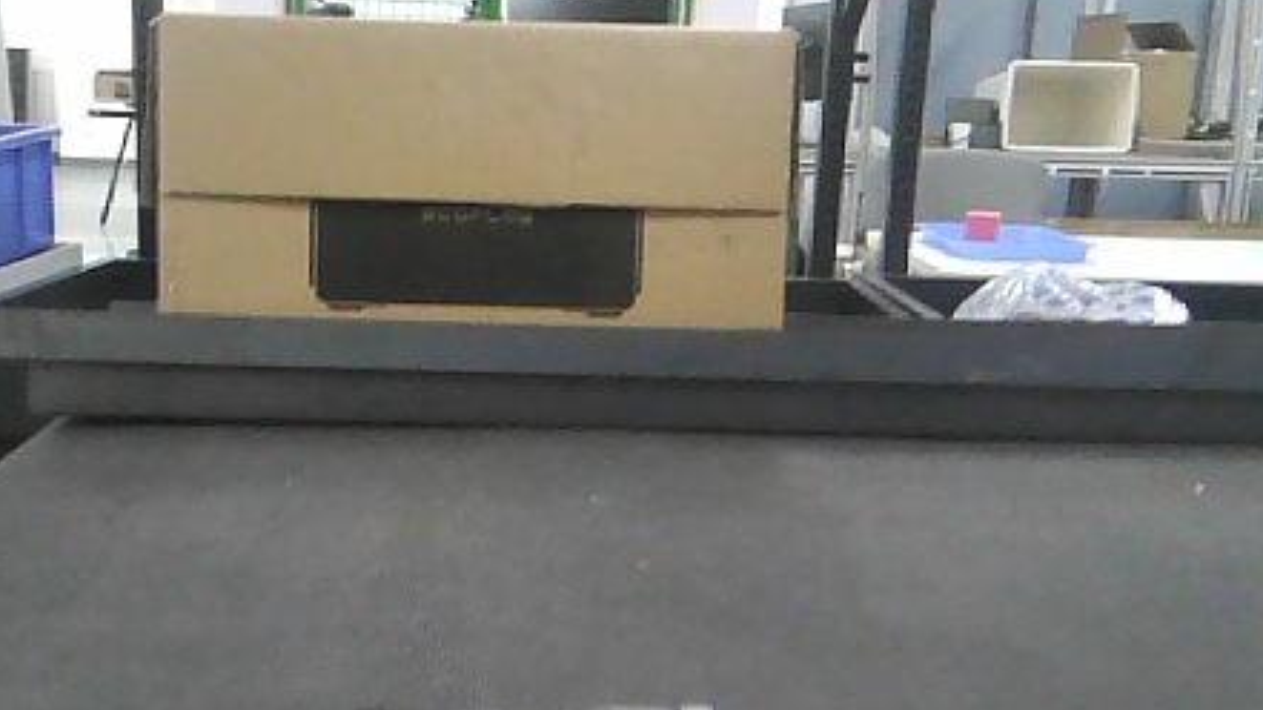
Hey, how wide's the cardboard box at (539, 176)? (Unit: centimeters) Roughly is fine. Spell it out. twenty-two centimetres
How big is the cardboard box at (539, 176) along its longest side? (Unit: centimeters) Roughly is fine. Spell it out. forty-six centimetres
